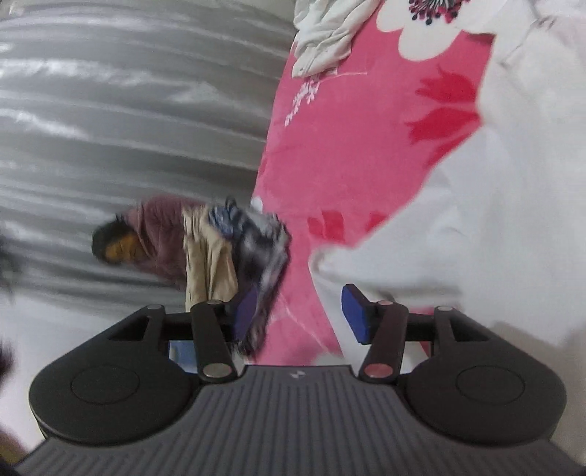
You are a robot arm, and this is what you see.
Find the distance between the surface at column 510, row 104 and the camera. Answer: About 12.4 cm.
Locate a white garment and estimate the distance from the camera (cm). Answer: column 494, row 220, 13.7 cm
